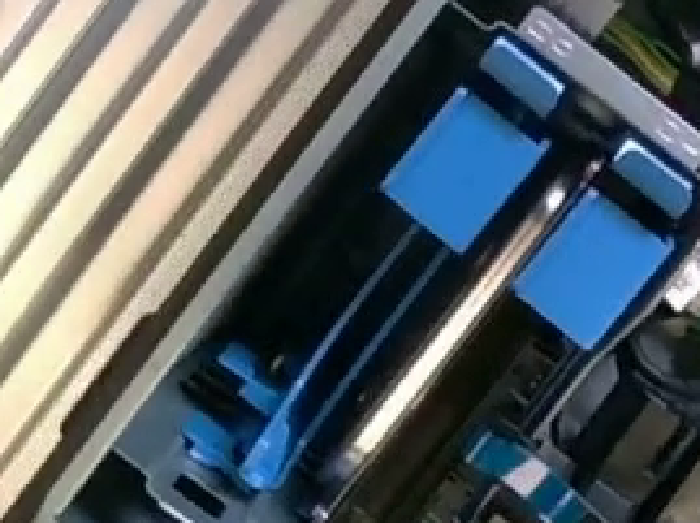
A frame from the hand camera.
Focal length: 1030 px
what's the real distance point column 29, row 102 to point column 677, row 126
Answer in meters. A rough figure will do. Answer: 0.25 meters.
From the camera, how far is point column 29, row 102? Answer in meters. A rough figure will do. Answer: 0.37 meters.
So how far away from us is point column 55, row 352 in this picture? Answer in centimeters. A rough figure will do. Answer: 38 centimeters.
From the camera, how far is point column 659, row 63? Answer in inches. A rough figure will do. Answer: 10 inches.
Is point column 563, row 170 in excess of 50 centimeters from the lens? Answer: No.
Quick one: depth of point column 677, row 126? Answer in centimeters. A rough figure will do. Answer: 19 centimeters.
